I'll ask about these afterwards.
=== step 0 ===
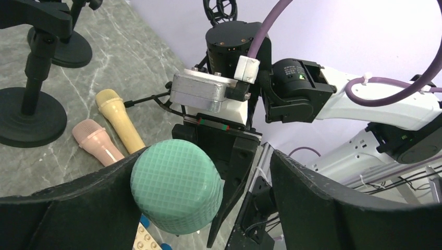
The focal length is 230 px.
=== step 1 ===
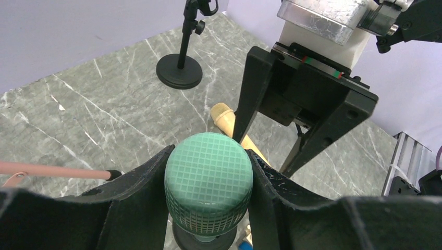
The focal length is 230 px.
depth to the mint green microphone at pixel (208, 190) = 3.8 inches
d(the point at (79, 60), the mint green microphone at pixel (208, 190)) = 21.4 inches
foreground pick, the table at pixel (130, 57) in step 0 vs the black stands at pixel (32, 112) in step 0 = the black stands
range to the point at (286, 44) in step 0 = 26.4 inches
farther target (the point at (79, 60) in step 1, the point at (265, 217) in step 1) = the point at (79, 60) in step 1
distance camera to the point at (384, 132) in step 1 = 25.8 inches
